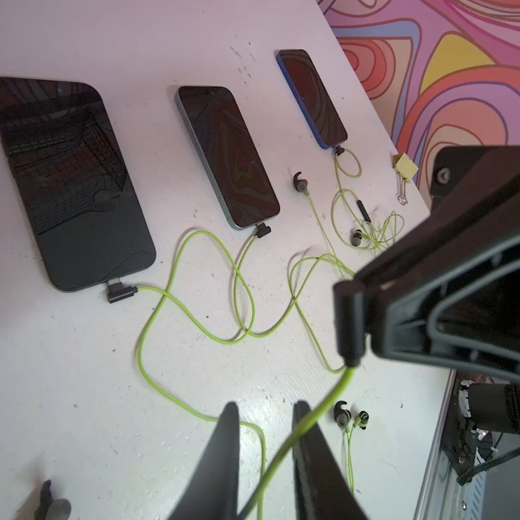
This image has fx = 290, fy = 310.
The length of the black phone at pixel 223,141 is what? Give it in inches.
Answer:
5.8 in.
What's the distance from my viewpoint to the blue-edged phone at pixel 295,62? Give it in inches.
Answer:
17.1 in.
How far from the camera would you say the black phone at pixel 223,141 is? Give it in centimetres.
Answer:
30.6 cm.
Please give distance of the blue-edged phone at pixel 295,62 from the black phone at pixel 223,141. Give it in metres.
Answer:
0.224 m.
